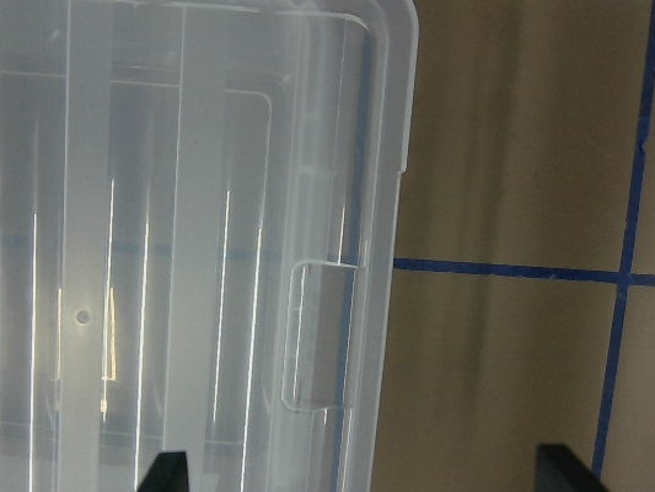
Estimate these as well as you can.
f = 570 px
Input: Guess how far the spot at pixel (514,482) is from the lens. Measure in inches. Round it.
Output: About 20 in.
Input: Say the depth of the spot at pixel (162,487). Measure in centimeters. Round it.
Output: Close to 12 cm.
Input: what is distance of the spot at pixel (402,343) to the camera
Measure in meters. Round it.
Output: It's roughly 0.50 m from the lens.
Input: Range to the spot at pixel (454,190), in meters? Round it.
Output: Looks like 0.48 m.
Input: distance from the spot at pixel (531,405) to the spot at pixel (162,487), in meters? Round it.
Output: The distance is about 0.45 m.
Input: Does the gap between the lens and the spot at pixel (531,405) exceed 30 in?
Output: nope
